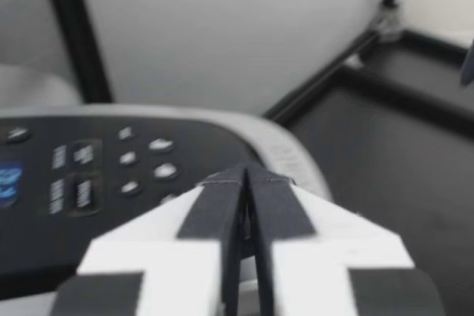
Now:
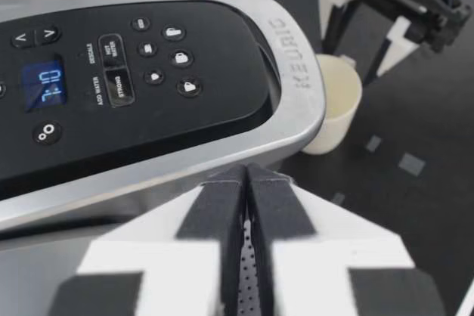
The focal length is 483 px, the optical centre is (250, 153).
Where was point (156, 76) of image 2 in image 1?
[132, 187]
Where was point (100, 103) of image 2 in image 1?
[54, 211]
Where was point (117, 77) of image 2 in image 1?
[83, 184]
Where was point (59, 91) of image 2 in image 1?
[11, 191]
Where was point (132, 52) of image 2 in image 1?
[111, 159]
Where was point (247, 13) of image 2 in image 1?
[247, 138]
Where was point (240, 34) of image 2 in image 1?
[238, 154]
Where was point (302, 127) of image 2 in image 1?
hidden
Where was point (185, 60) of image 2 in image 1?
[171, 172]
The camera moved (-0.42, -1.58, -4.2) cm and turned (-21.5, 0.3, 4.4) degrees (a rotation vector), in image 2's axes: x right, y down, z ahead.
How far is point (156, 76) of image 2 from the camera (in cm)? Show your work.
Same point in image 1: (132, 187)
Lens distortion: small
Without the rotation = (132, 187) rotated by (21.5, -0.3, -4.4) degrees = (120, 11)
Shift in y = 11 - 76 = -65 px
Pixels from centre = 11 - 153 = -142 px
Depth = (focal length * move down - pixels from centre * move ahead) / shift = (483 * (-1.58) - (-142) * (-4.2)) / (-65) = (-763.14 - 596.4) / (-65) = -1359.54 / (-65) = 20.9 cm
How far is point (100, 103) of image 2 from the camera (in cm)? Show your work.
Same point in image 1: (54, 211)
Lens distortion: small
Without the rotation = (54, 211) rotated by (21.5, -0.3, -4.4) degrees = (45, 43)
Shift in y = 43 - 103 = -60 px
Pixels from centre = 43 - 153 = -110 px
Depth = (focal length * move down - pixels from centre * move ahead) / shift = (483 * (-1.58) - (-110) * (-4.2)) / (-60) = (-763.14 - 462) / (-60) = -1225.14 / (-60) = 20.4 cm
